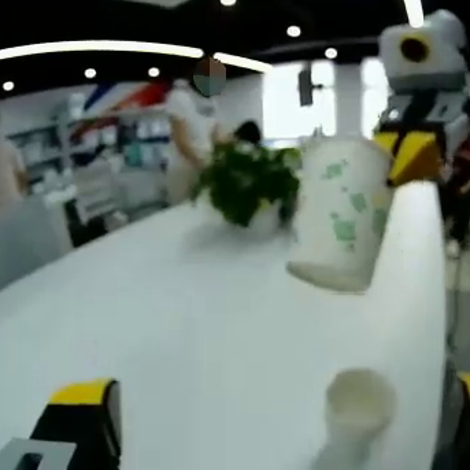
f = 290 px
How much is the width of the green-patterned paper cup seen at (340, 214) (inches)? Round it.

2

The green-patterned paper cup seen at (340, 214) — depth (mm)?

154

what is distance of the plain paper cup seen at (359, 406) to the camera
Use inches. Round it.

10

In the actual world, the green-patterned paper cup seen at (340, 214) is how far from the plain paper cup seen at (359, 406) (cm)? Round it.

19

